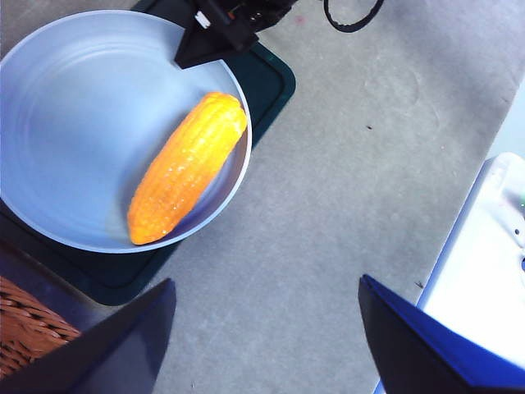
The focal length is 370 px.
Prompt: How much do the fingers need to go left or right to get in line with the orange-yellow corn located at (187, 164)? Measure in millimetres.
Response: left by 63 millimetres

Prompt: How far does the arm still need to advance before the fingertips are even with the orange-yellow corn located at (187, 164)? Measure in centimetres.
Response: approx. 16.9 centimetres

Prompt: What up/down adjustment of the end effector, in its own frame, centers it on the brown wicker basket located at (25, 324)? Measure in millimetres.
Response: down by 89 millimetres

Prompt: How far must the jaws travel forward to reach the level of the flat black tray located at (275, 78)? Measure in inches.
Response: approx. 11.3 inches

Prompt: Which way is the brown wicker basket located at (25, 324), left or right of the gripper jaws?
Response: left

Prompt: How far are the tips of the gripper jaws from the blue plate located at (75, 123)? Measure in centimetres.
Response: approx. 27.0 centimetres

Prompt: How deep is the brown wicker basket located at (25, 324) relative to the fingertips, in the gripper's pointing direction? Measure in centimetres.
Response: approx. 9.0 centimetres

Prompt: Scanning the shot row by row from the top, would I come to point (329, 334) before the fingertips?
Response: no

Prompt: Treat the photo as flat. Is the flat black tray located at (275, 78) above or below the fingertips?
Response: above

